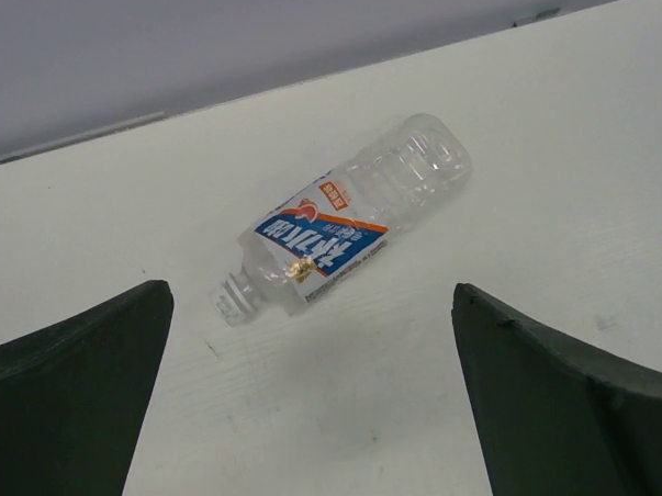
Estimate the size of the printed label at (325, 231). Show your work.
Physical size ≈ 6.6 cm
Edges: (282, 265), (362, 202)
Size in the image = √((362 - 282)² + (265 - 202)²) = 102 px
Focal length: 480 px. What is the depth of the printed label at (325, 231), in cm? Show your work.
Distance = focal length · physical size / size in the image = 480 · 6.6 / 102 = 31.1 cm
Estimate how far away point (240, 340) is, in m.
0.352
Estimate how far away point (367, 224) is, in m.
0.307
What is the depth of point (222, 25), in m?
0.314
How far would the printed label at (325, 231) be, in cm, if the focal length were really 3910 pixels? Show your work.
Distance = focal length · physical size / size in the image = 3910 · 6.6 / 102 = 253.0 cm
